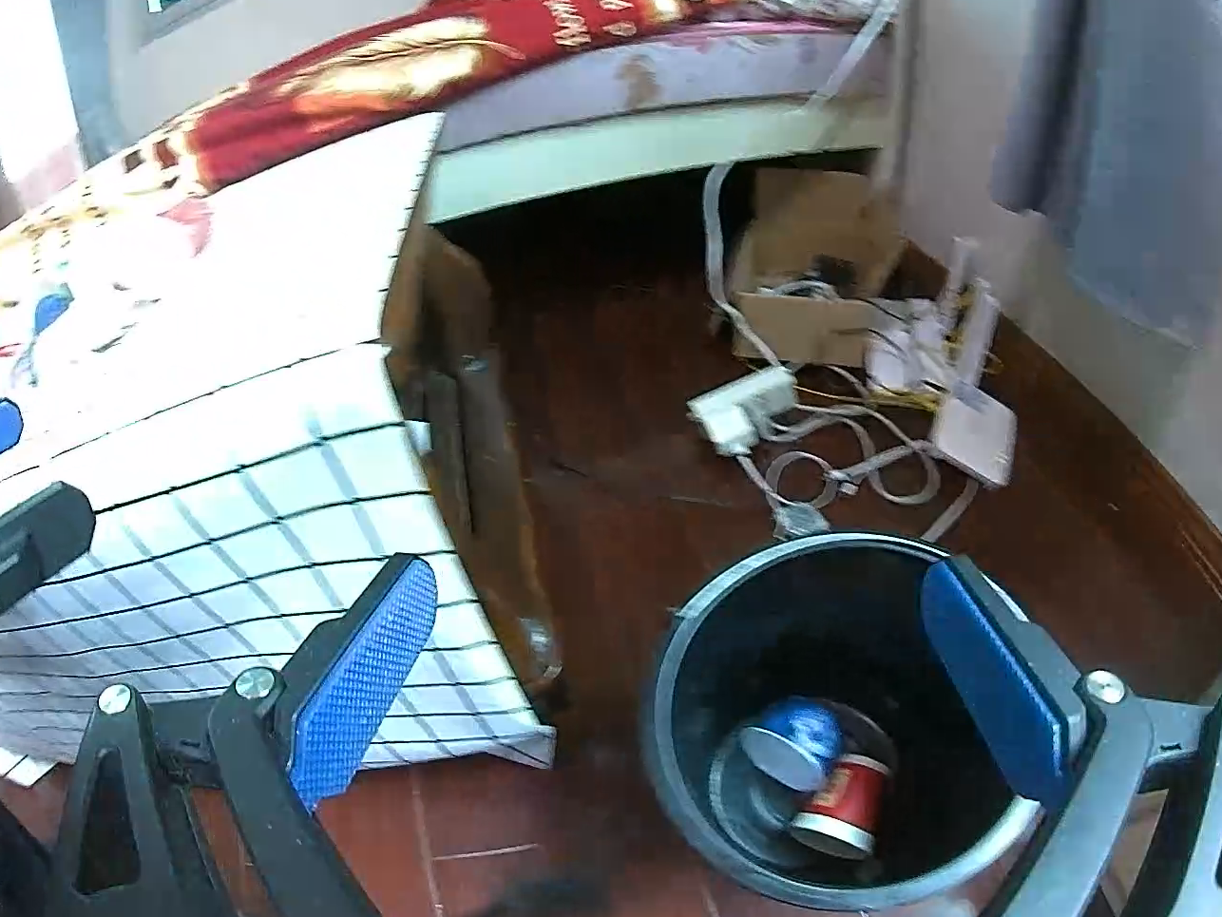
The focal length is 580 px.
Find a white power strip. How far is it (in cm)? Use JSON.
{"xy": [742, 405], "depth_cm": 74.3}
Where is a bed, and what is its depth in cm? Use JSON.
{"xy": [632, 49], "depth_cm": 68.5}
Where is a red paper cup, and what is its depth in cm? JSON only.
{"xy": [843, 793], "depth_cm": 37.5}
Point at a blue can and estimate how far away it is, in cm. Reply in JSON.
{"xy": [789, 736], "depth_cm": 39.9}
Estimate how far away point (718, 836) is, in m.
0.231
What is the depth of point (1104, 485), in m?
0.638
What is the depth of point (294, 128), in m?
0.565
